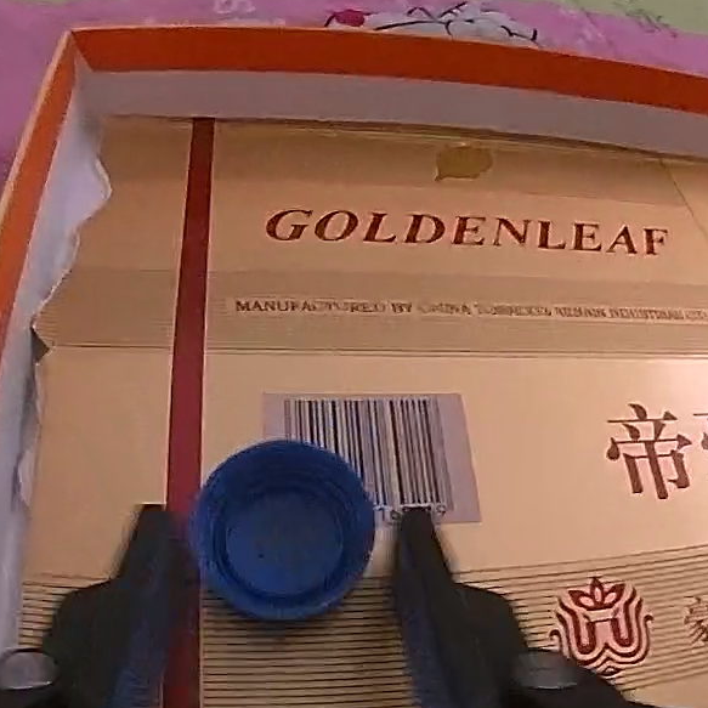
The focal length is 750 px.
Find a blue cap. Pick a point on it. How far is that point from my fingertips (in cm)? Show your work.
Where the fingertips would meet: pixel (288, 529), depth ≈ 13.1 cm
Blue cap: pixel (281, 528), depth ≈ 12.8 cm
Forward = object depth − fingertip depth = 12.8 − 13.1 = -0.3 cm
Right of the fingertips ≈ -0.1 cm
Down from the fingertips ≈ -0.1 cm
Straight-line distance = √(forward² + right² + down²) = √((-0.3)² + (-0.1)² + (-0.1)²) = 0.3 cm
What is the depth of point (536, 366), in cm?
16.2
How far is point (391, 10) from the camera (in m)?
0.270
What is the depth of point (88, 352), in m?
0.154
